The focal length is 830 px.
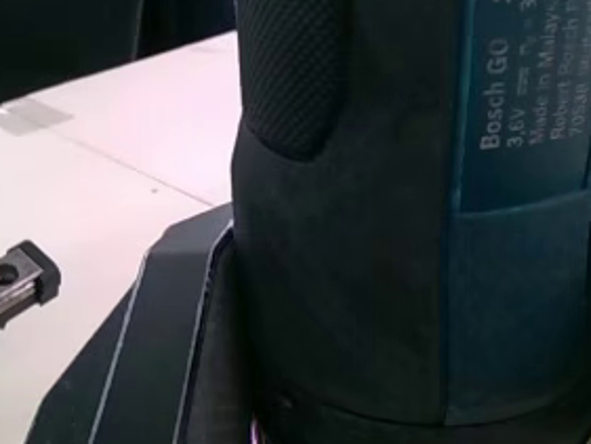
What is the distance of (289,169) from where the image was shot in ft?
0.225

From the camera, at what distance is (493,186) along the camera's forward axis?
0.064 meters

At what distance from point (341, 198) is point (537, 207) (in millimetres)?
16

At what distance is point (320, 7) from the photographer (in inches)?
2.40

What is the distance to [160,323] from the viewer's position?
0.070 m

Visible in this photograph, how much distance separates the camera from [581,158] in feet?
0.214

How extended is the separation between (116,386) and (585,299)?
0.134ft

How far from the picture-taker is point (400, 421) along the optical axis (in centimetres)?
7.4

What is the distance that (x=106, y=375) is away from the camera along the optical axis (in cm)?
6.6

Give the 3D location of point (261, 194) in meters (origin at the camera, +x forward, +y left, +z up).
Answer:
(0.072, 0.003, 0.002)

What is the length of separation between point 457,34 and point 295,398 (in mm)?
39

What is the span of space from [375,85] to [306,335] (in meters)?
0.025

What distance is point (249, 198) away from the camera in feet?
0.245

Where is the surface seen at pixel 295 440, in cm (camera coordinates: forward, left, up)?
(8.3, 0.0, -2.2)

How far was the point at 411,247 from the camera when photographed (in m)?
0.066

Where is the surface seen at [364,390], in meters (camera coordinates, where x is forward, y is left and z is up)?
(0.074, -0.006, -0.015)

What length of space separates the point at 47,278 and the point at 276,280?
0.113 meters
